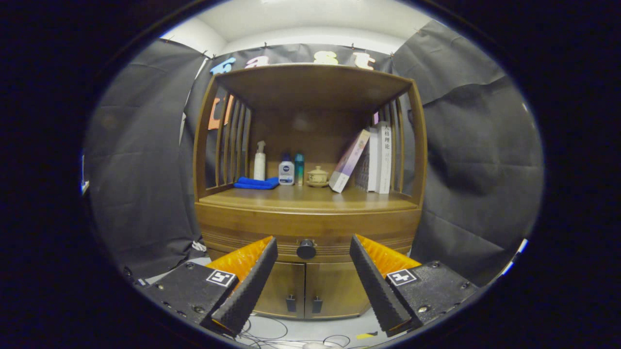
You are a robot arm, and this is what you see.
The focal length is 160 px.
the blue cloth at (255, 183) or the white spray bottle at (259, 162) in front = blue cloth
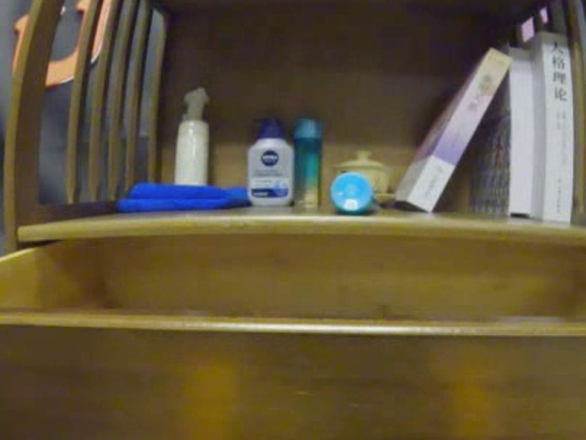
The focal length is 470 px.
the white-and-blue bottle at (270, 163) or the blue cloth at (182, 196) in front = blue cloth
